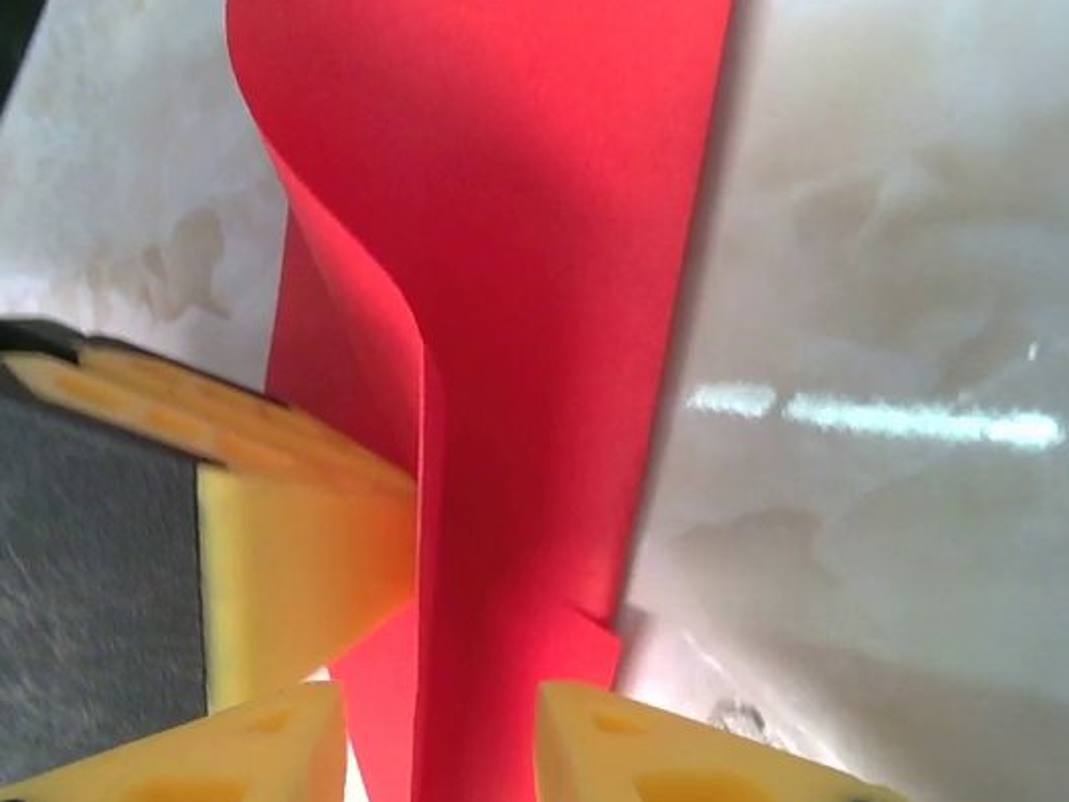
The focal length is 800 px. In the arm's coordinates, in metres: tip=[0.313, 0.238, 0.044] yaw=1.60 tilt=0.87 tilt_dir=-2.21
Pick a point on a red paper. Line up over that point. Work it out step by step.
Red paper: pixel (484, 124)
Spot straight below the gripper: (598, 661)
Error right in the image ≈ -0.017 m
Error up in the image ≈ 0.085 m
Image right, in the arm's axes = (cos(yaw), sin(yaw)) = (cos(1.60), sin(1.60)) = (-0.029, 1.000)
Image up, in the arm's axes = (-sin(yaw), cos(yaw)) = (-1.000, -0.029)
Move = error right × image right + error up × image up = -0.017 × (-0.029, 1.000) + 0.085 × (-1.000, -0.029) = (-0.085, -0.019) m
Target = tip + move = (0.313, 0.238) + (-0.085, -0.019) = (0.228, 0.219) m
Distance to move = √((-0.085)² + (-0.019)²) = 0.087 m
Lined up to begin with (within 0.02 m)? 0.087 ≥ 0.02, so no
